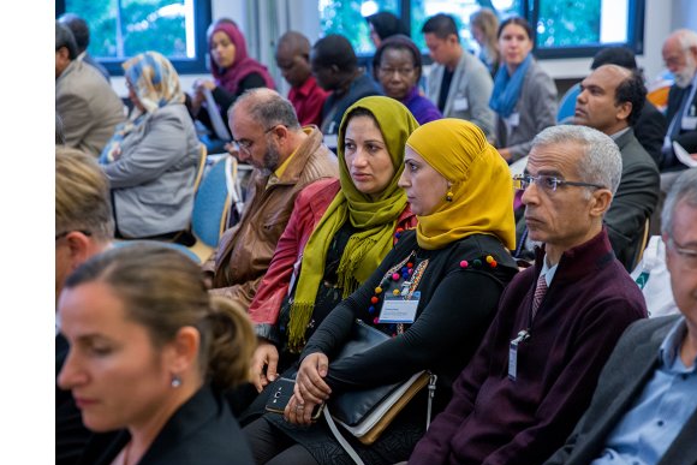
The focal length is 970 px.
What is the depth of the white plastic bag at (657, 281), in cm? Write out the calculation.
Edge pixels: (652, 235), (667, 315)
True size ≈ 23.9 cm
Size in the image = √((667 − 652)² + (315 − 235)²) = 81 px
Distance = focal length × true size / size in the image = 970 × 23.9 / 81 = 286.2 cm
